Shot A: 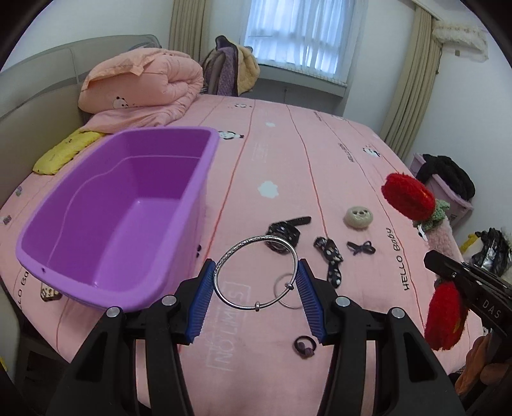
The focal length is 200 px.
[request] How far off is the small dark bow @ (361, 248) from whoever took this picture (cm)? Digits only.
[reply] 40.2
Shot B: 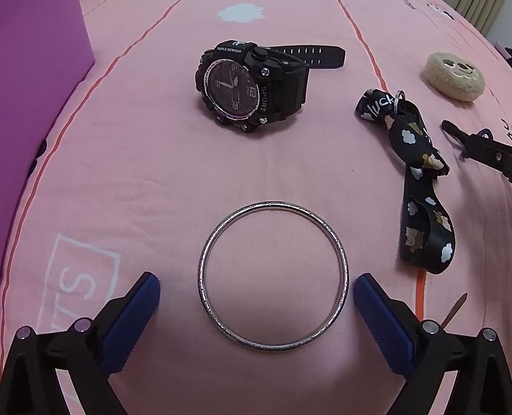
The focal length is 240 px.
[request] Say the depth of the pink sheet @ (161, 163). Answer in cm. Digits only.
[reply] 12.9
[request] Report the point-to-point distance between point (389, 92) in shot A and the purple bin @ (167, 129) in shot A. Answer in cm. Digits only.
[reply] 263.5
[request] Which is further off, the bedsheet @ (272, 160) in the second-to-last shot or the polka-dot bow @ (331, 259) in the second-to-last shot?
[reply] bedsheet
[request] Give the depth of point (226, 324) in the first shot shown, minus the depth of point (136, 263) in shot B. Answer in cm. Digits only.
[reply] 16.4
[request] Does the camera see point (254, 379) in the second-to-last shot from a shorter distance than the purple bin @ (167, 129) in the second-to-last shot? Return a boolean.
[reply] true
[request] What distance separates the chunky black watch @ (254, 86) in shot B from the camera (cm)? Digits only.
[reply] 11.3
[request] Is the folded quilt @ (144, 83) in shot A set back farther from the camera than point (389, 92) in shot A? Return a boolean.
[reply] false
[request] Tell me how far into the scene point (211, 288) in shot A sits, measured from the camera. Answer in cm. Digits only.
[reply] 10.8
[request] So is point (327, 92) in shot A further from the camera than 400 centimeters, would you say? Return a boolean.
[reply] false
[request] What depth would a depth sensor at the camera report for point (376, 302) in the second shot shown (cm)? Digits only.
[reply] 8.5
